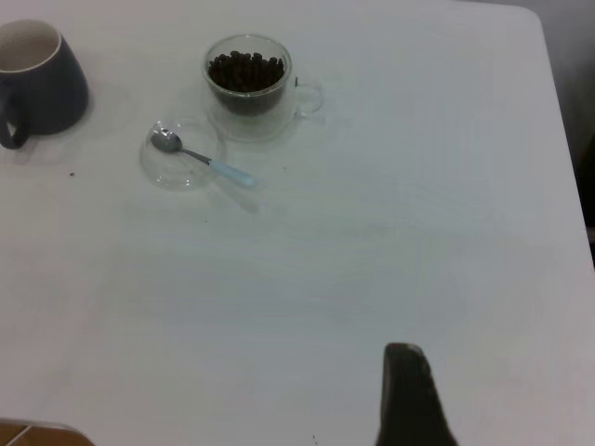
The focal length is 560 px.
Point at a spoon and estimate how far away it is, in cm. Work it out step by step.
Position in the image: (164, 138)
Edges: (153, 134), (254, 184)
Span in pixels = sqrt((254 - 153)^2 + (184 - 134)^2) = 113 px
Actual span ≈ 12.2 cm
Depth = focal length * actual span / span in pixels = 560 * 12.2 / 113 = 60.5 cm
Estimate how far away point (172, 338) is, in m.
0.481
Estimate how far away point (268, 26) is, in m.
0.695
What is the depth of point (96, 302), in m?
0.497
